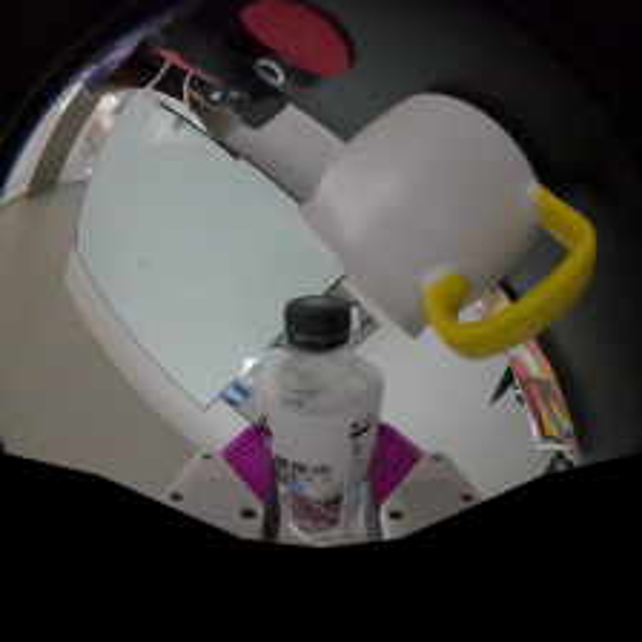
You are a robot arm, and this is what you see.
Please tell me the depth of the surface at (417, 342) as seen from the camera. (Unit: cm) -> 109.0 cm
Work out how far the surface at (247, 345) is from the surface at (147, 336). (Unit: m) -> 0.492 m
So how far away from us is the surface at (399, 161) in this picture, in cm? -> 6.2 cm
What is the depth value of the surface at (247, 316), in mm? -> 686 mm
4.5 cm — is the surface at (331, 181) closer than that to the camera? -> No
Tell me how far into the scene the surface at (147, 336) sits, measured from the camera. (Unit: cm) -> 83.4 cm
